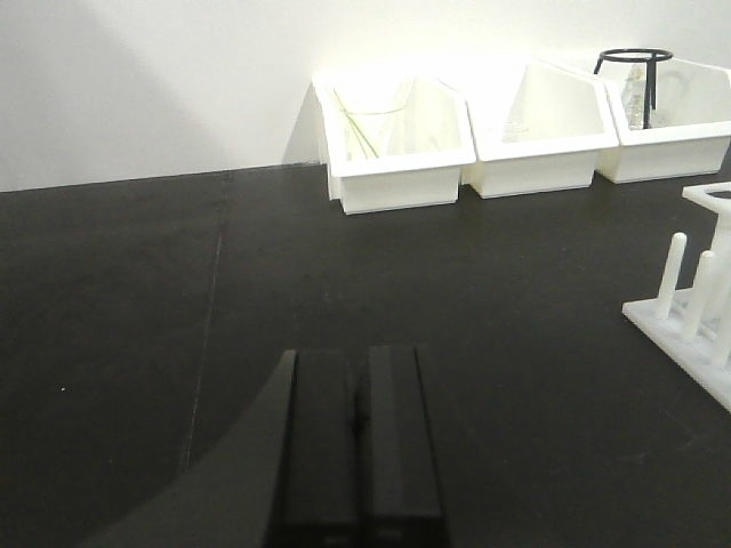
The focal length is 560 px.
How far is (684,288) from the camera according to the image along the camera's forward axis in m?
0.464

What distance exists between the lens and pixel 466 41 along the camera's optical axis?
2.531 feet

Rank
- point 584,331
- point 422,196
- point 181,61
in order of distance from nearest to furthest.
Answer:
1. point 584,331
2. point 422,196
3. point 181,61

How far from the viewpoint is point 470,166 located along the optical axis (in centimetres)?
65.7

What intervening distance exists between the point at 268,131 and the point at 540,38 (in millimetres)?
399

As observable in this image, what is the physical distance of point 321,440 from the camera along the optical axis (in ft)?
0.291

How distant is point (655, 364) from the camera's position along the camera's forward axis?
0.383 meters

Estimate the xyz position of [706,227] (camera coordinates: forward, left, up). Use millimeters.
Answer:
(553, -346, 23)

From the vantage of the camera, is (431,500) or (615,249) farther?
(615,249)

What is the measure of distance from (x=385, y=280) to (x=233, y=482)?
17.03 inches

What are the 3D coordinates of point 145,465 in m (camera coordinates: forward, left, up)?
(0.332, 0.121, -0.126)

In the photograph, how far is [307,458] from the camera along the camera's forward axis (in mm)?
85

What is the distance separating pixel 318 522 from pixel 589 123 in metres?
0.657

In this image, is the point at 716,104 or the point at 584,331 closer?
the point at 584,331

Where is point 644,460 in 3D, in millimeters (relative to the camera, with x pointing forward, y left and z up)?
(314, -162, -116)

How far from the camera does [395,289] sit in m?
0.488

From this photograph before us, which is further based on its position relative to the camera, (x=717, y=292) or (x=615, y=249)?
(x=615, y=249)

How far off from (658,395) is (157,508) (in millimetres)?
368

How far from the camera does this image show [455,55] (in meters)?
0.778

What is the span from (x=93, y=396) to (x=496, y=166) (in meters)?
0.454

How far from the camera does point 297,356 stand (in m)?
0.112

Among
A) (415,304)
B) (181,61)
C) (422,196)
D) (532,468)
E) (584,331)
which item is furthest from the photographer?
(181,61)

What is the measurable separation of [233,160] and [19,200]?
0.915 feet
